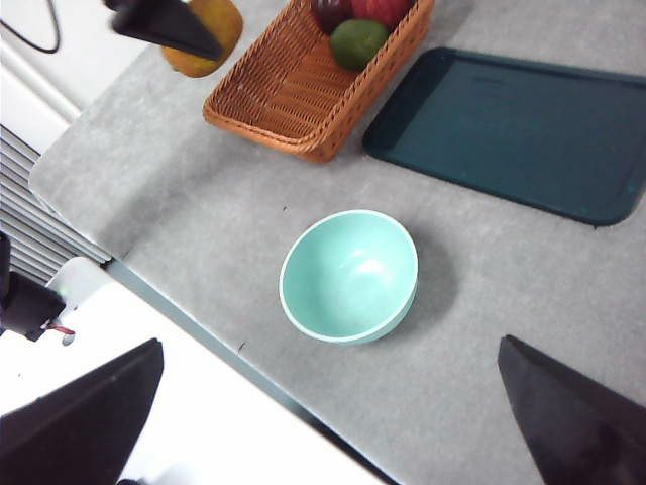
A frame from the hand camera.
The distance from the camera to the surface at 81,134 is 73.2 cm.
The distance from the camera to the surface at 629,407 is 8.4 cm.
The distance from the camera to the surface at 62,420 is 8.3 cm.
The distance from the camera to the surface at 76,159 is 70.3 cm.
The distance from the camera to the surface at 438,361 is 36.7 cm.
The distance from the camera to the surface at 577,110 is 43.0 cm.
